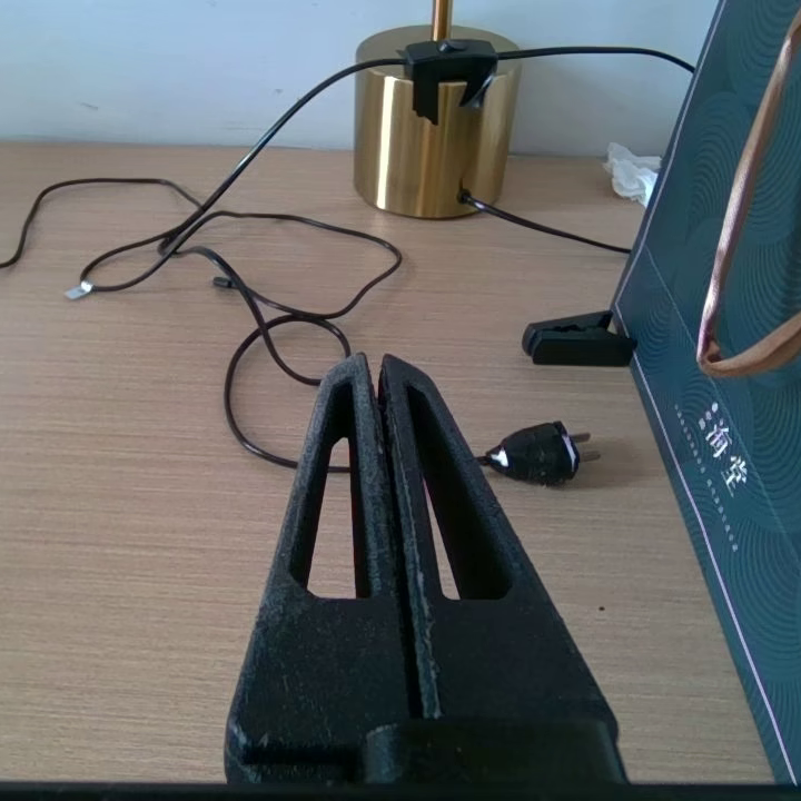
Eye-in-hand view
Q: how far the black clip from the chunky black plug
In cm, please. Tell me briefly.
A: Somewhere around 10.0 centimetres.
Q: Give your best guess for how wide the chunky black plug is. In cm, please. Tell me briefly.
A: Around 3.3 centimetres, I'd say.
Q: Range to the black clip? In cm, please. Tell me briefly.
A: 43.0 centimetres.
